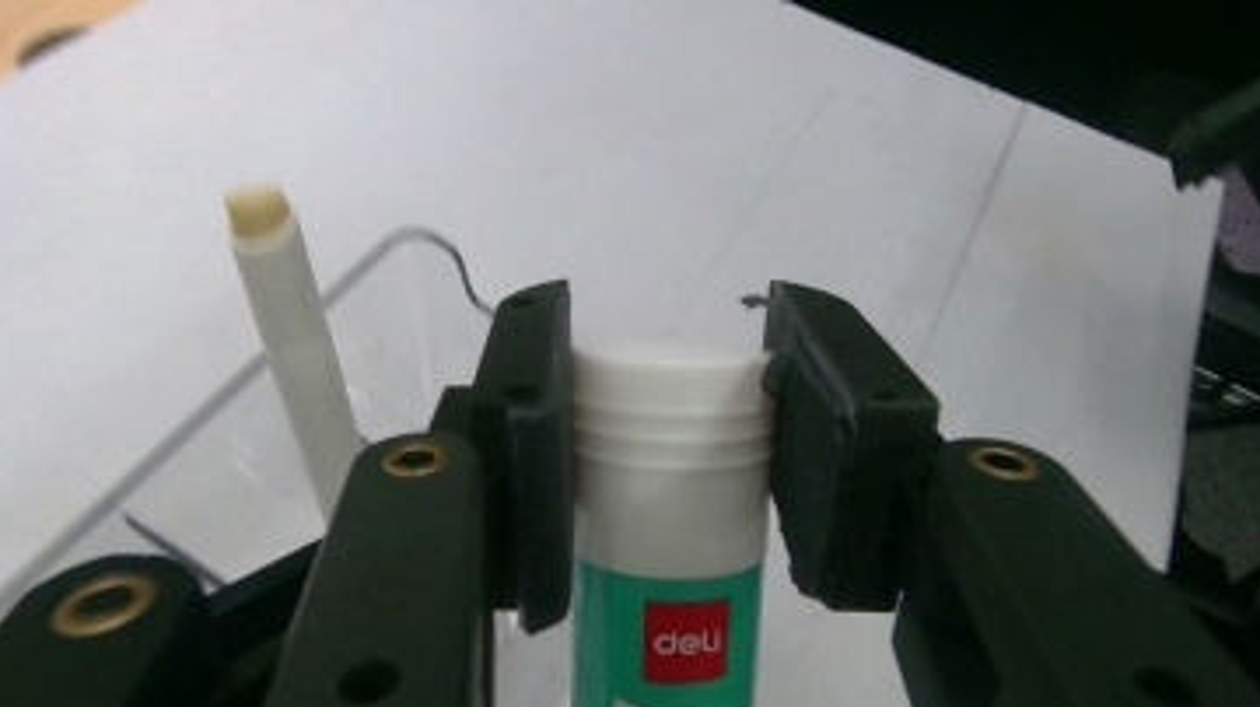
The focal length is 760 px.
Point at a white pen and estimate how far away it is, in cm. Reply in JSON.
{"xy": [267, 243], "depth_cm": 13.6}
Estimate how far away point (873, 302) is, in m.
0.322
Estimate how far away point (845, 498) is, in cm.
8.1
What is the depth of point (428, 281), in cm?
29.7
